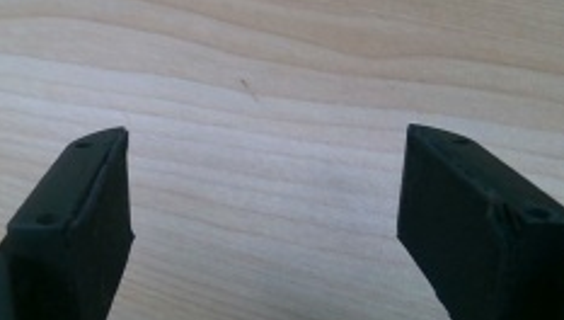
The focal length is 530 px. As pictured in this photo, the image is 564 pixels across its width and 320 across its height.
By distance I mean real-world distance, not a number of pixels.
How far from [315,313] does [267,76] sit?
7.4 centimetres

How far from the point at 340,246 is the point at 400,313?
22mm

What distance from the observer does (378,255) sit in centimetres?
14.3

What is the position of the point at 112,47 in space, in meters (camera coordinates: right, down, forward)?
(-0.057, -0.038, 0.171)

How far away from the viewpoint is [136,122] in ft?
0.519

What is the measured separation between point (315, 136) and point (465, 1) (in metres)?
0.078

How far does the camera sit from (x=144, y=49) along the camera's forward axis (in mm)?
171

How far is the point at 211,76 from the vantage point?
16.7cm

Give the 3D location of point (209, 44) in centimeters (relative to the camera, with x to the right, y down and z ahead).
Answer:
(-2.5, -3.9, 17.4)

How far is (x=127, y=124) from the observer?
0.516ft

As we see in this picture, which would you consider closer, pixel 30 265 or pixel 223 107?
pixel 30 265

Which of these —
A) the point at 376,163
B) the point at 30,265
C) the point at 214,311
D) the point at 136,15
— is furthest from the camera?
the point at 136,15

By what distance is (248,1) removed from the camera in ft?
0.601

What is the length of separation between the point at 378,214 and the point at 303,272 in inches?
1.05

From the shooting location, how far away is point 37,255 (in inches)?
2.59

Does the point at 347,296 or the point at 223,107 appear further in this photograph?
the point at 223,107

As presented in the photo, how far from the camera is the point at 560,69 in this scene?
175mm

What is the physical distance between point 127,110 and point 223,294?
6.4 cm

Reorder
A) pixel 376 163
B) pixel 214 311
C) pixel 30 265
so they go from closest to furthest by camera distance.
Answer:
pixel 30 265 < pixel 214 311 < pixel 376 163

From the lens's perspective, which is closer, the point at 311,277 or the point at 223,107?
the point at 311,277

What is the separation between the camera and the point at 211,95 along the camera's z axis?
0.538 ft

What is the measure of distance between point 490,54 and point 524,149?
35mm

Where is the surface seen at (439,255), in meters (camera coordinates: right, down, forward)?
(0.026, 0.016, 0.092)
